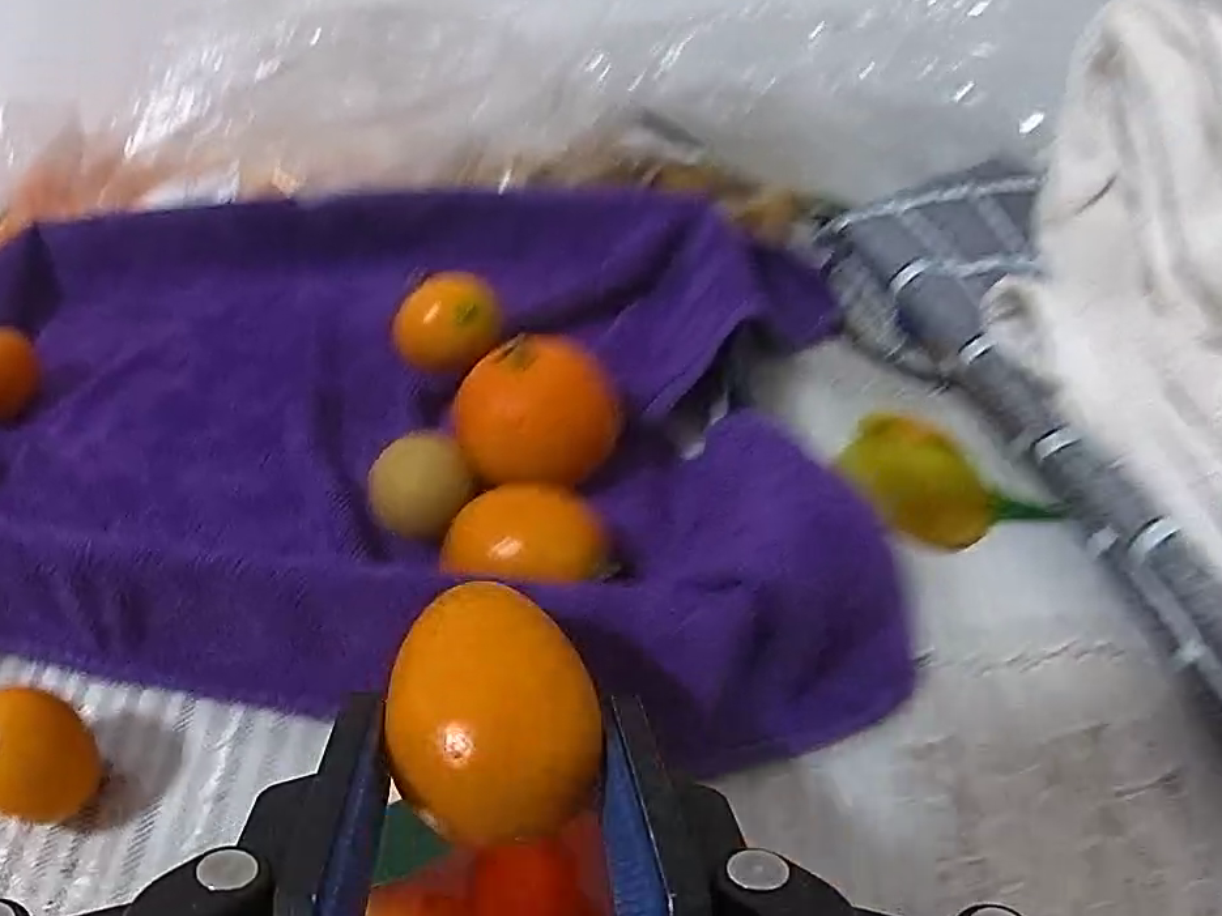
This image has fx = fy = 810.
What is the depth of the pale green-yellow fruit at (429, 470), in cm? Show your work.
Real size ≈ 2.7 cm
Opposite edges: (385, 526), (454, 440)
Apparent size = √((454 − 385)² + (526 − 440)²) = 110 px
Depth = focal length × real size ÷ apparent size = 810 × 2.7 ÷ 110 = 19.9 cm
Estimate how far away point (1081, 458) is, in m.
0.18
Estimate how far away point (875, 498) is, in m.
0.21
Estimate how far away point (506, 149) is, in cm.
30.4
